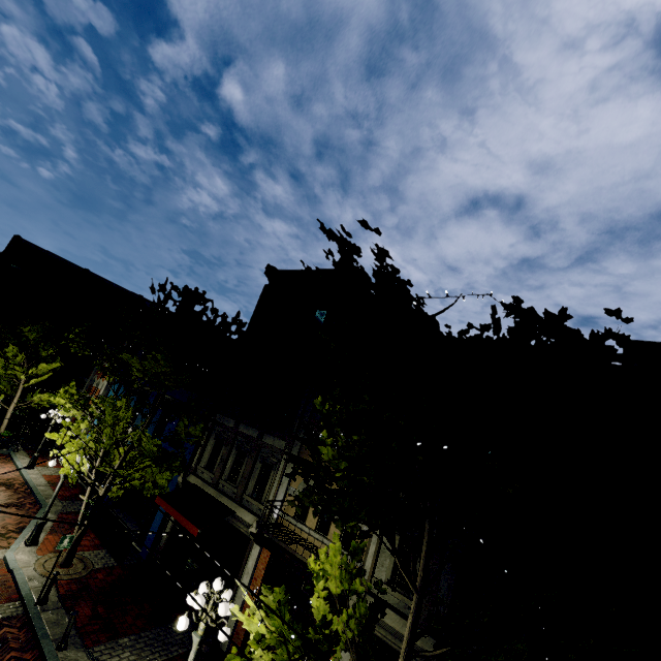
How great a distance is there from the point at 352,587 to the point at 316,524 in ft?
14.3

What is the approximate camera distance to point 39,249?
27156 mm

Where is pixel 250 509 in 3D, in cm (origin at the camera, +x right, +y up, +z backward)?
(-308, -689, -1270)

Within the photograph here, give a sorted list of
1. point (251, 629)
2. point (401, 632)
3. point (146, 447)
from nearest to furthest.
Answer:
point (251, 629) < point (401, 632) < point (146, 447)

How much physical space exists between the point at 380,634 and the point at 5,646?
383 inches

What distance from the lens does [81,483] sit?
19.2m

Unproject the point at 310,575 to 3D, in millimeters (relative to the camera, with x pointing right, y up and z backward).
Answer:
(-614, -7474, -10070)

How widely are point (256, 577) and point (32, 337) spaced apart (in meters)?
20.2

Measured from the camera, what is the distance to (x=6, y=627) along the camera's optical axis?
357 inches

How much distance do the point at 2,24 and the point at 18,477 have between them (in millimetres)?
119911

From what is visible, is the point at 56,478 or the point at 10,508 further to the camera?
the point at 56,478

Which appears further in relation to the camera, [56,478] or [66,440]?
[56,478]

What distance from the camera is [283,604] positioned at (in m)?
4.95

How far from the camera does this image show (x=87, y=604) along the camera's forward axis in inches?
419

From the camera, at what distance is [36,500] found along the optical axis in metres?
16.1

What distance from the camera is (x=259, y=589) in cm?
1102

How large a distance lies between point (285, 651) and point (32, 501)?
58.8 feet

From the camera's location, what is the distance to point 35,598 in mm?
10172

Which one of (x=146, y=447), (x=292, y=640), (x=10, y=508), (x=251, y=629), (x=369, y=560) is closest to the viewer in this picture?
(x=292, y=640)

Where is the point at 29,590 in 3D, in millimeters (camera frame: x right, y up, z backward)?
(-9465, -8166, -10391)

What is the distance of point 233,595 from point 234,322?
35.3 ft

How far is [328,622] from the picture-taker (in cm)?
521

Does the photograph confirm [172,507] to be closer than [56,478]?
Yes
